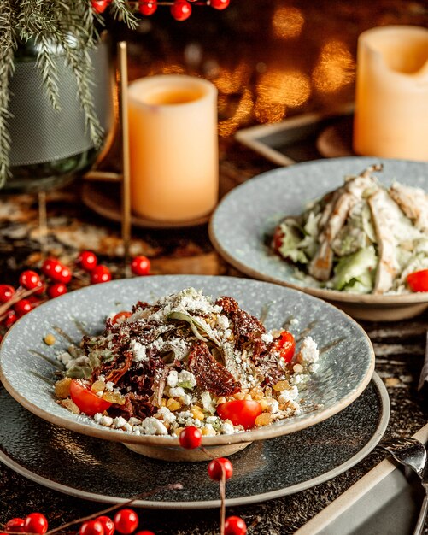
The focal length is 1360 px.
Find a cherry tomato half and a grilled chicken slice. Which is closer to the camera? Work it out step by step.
Cherry tomato half: pixel (240, 412), depth ~ 86.6 cm
Grilled chicken slice: pixel (337, 222), depth ~ 106.7 cm
Compare the depths: 86.6 < 106.7
Closer to the camera: cherry tomato half
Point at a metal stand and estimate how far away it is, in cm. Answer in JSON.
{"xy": [125, 155], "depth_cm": 112.8}
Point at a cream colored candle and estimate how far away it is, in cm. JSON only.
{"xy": [172, 147], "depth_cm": 118.2}
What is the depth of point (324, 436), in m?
0.903
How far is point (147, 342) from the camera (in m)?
0.892
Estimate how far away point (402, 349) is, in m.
1.029
